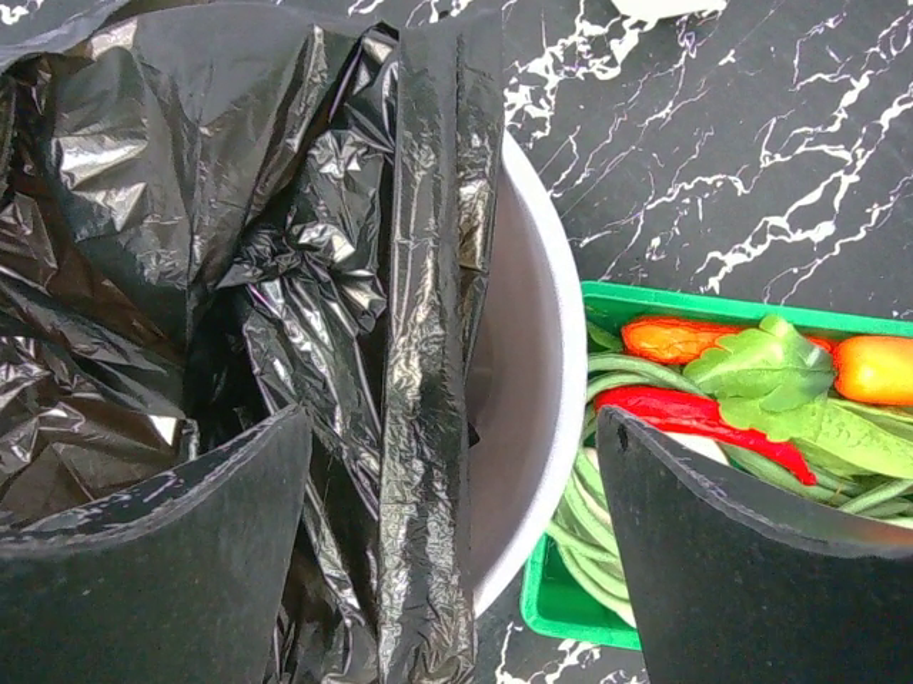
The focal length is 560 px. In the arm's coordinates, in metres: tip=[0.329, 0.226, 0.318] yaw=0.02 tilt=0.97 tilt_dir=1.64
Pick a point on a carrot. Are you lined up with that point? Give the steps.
Carrot: pixel (658, 338)
Where the gripper would land if lowered vertically: (457, 419)
Gap right in the picture ≈ 0.124 m
Gap up in the picture ≈ 0.049 m
Picture right, in the arm's axes = (cos(yaw), sin(yaw)) = (cos(0.02), sin(0.02)) = (1.000, 0.020)
Picture up, in the arm's axes = (-sin(yaw), cos(yaw)) = (-0.020, 1.000)
Move = gap right · picture right + gap up · picture up = 0.124 · (1.000, 0.020) + 0.049 · (-0.020, 1.000) = (0.123, 0.051) m
New position = tip + move = (0.329, 0.226) + (0.123, 0.051) = (0.452, 0.277) m
Length of the move = √(0.123² + 0.051²) = 0.133 m
Lined up (within 0.02 m)? 0.133 ≥ 0.02, so no
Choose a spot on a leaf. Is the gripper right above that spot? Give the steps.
Leaf: pixel (768, 364)
Where the gripper would land if lowered vertically: (457, 419)
Gap right in the picture ≈ 0.196 m
Gap up in the picture ≈ 0.028 m
Picture right, in the arm's axes = (cos(yaw), sin(yaw)) = (cos(0.02), sin(0.02)) = (1.000, 0.020)
Picture up, in the arm's axes = (-sin(yaw), cos(yaw)) = (-0.020, 1.000)
Move = gap right · picture right + gap up · picture up = 0.196 · (1.000, 0.020) + 0.028 · (-0.020, 1.000) = (0.195, 0.032) m
New position = tip + move = (0.329, 0.226) + (0.195, 0.032) = (0.524, 0.258) m
Length of the move = √(0.195² + 0.032²) = 0.198 m
Lined up (within 0.02 m)? 0.198 ≥ 0.02, so no
